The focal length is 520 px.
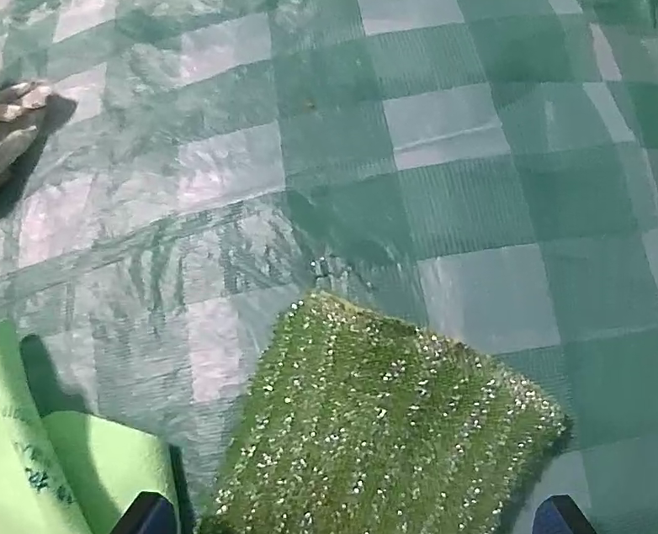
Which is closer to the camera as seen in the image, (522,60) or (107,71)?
(522,60)

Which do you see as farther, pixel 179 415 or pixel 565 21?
pixel 565 21

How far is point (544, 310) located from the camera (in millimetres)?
137

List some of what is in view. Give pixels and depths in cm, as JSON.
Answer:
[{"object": "green checked plastic cover", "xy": [461, 117], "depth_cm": 16.1}, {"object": "glittery green scrubbing cloth", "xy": [368, 487], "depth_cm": 12.1}]

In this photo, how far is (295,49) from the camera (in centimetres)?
18.1

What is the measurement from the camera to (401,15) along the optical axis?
0.179m

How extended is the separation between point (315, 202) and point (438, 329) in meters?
0.054

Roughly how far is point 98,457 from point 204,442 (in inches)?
1.31

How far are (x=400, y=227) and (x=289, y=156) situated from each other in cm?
4.4

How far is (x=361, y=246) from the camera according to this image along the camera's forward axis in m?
0.152

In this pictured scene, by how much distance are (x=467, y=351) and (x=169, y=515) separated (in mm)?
84

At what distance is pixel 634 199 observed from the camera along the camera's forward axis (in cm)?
14.3

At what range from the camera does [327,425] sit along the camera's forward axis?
0.417 feet

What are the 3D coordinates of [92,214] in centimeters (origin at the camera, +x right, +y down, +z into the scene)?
(-8.4, -2.2, 17.3)

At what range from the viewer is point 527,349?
135 millimetres

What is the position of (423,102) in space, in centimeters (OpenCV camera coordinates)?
(3.0, -5.5, 16.5)

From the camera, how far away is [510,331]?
13.7 centimetres

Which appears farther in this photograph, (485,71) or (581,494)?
(485,71)
